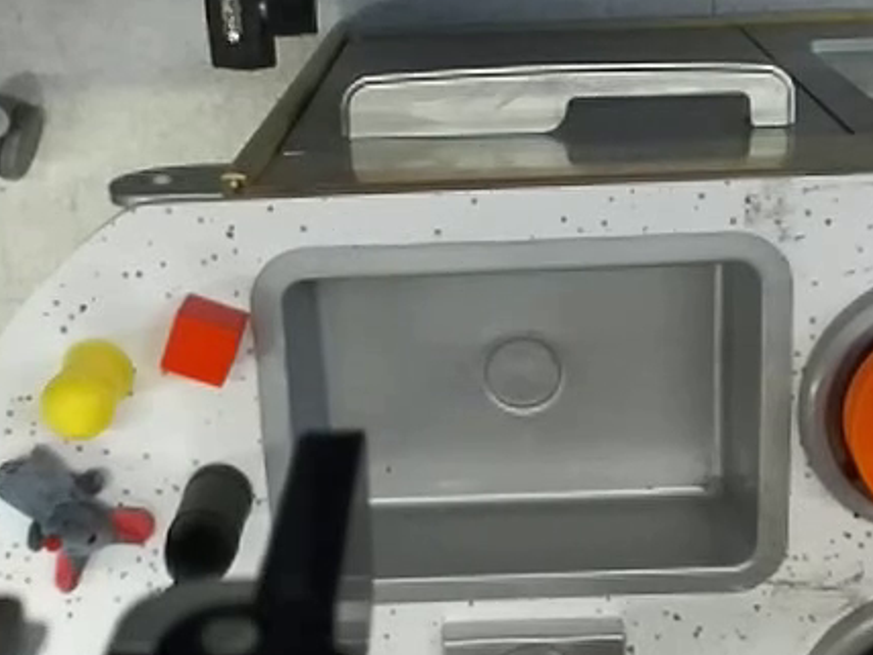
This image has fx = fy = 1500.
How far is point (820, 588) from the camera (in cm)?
73.9
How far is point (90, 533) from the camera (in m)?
0.73
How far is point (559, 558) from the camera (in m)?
0.76
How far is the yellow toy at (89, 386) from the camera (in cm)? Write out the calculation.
Physical size ≈ 5.0 cm
Edges: (55, 436), (116, 349)
Apparent size = √((116 - 55)² + (436 - 349)²) = 106 px
Depth = focal length · physical size / apparent size = 1500 · 5.0 / 106 = 70.8 cm
